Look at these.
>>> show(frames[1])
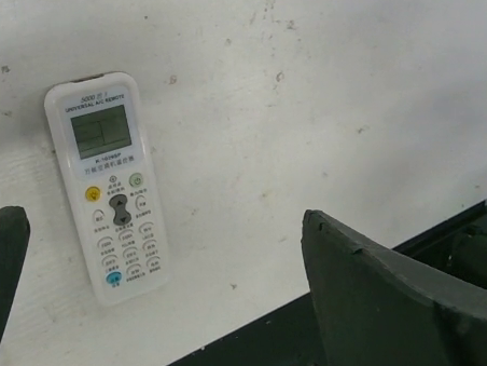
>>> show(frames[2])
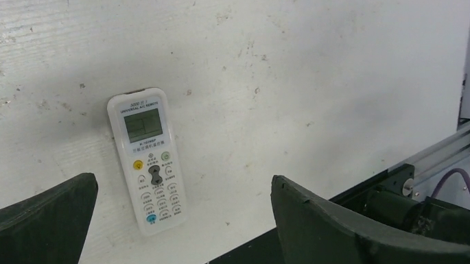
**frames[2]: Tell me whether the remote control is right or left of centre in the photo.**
left

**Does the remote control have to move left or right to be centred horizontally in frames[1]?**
right

